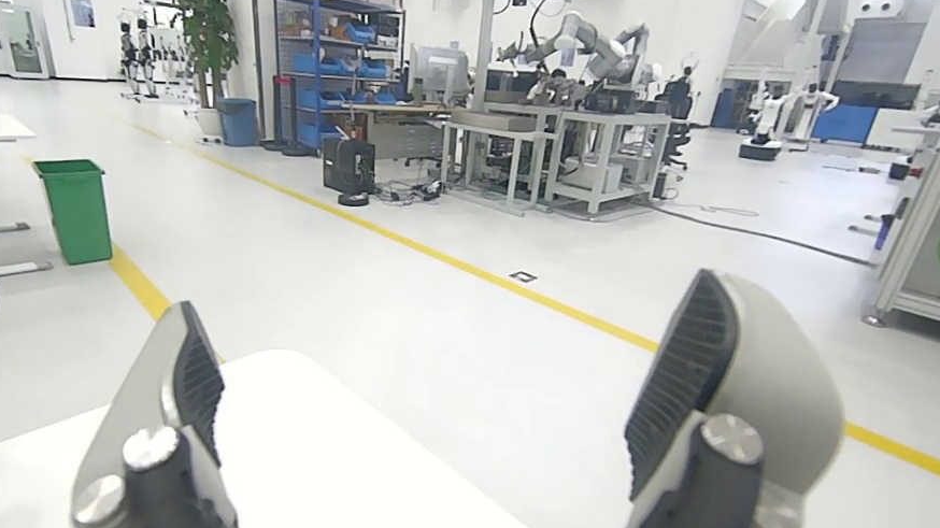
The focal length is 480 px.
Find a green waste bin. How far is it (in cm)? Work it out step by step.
Position in the image: (75, 198)
Opposite edges: (67, 160), (79, 264)
Apparent span = √((79 − 67)² + (264 − 160)²) = 105 px
Physical span ≈ 49.1 cm
Depth = focal length × physical span / apparent span = 480 × 49.1 / 105 = 224.5 cm
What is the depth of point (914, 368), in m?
2.010
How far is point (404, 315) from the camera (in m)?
2.167
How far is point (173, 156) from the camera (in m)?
4.437
